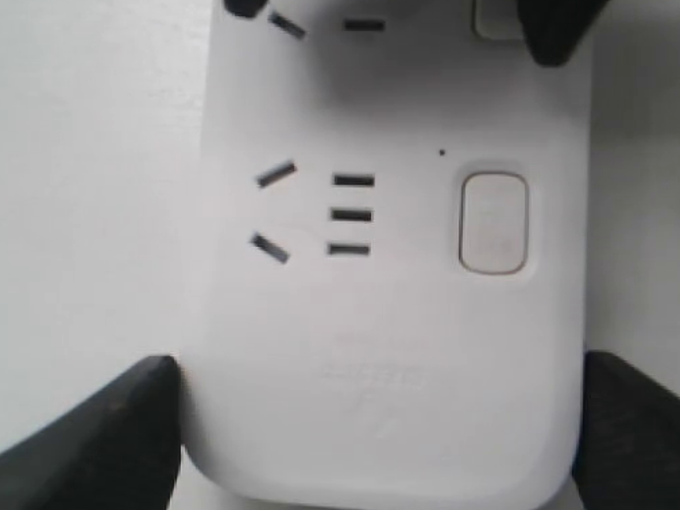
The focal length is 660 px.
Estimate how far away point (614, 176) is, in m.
0.140
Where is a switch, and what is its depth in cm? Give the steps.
Position in the image: (493, 234)
Edge pixels: (492, 273), (495, 173)
Span in the image = sqrt((495 - 492)^2 + (273 - 173)^2) = 100 px
Real span ≈ 1.7 cm
Distance = focal length * real span / span in the image = 660 * 1.7 / 100 = 11.2 cm
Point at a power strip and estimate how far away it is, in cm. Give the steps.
Position in the image: (382, 352)
Edge pixels: (198, 229), (585, 243)
Span in the image = sqrt((585 - 198)^2 + (243 - 229)^2) = 387 px
Real span ≈ 6.8 cm
Distance = focal length * real span / span in the image = 660 * 6.8 / 387 = 11.6 cm
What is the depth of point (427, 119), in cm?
11.7
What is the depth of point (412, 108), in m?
0.118
